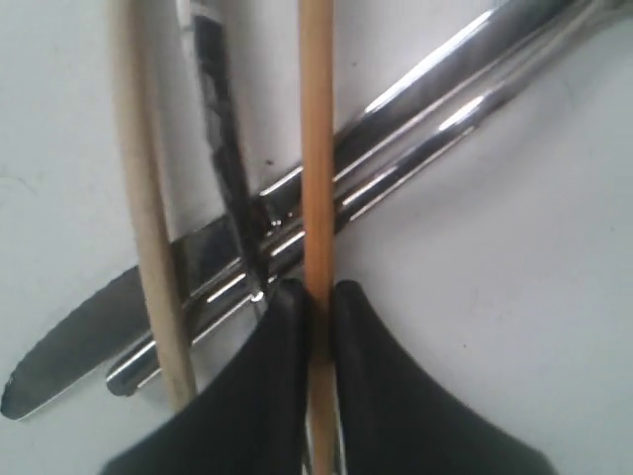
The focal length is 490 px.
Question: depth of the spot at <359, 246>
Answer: 13.1 cm

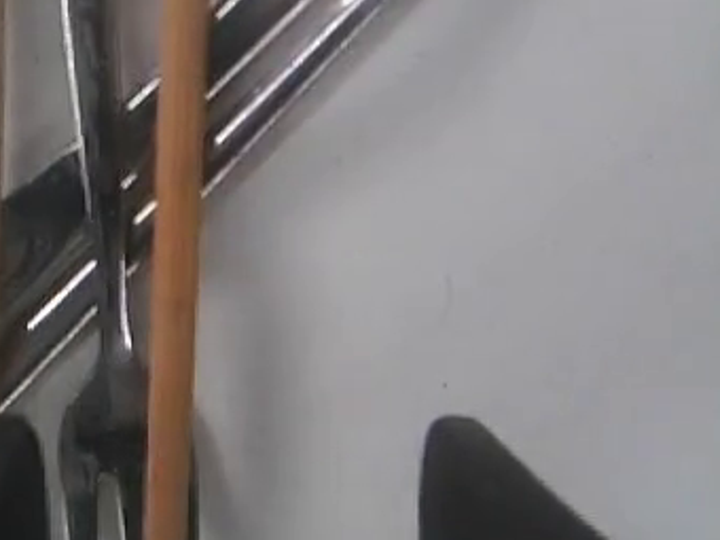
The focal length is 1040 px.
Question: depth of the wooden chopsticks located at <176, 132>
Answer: 15.6 cm

